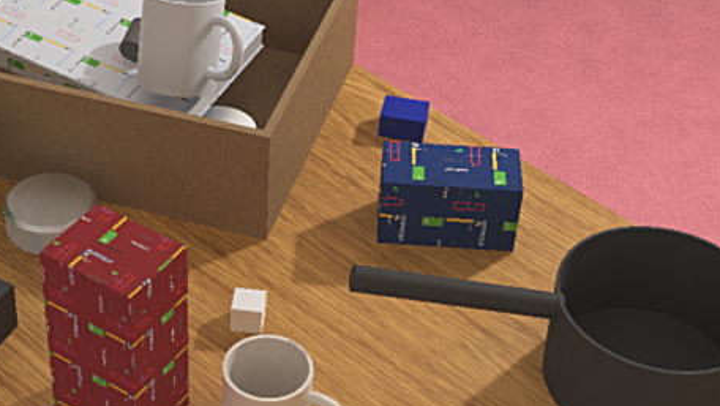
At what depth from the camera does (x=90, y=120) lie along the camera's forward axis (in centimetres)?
135.8

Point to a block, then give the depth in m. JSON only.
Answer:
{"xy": [248, 310], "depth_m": 1.282}

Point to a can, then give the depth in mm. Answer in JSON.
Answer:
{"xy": [45, 209], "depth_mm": 1351}

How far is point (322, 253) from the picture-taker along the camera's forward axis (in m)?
1.382

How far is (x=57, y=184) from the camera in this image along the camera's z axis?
1378 mm

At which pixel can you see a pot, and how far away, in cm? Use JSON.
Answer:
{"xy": [637, 318], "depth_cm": 134.0}

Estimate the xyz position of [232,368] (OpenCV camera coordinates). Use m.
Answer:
(-0.100, 0.130, 1.186)

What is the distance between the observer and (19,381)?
4.060 feet

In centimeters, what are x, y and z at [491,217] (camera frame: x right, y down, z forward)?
(11.8, 1.3, 137.4)

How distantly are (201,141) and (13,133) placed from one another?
7.55 inches

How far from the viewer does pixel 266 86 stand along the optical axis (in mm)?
1569

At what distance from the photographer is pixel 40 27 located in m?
1.487

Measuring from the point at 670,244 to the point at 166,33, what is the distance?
48.3cm

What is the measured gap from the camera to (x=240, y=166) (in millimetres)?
1343

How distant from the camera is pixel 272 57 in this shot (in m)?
1.609
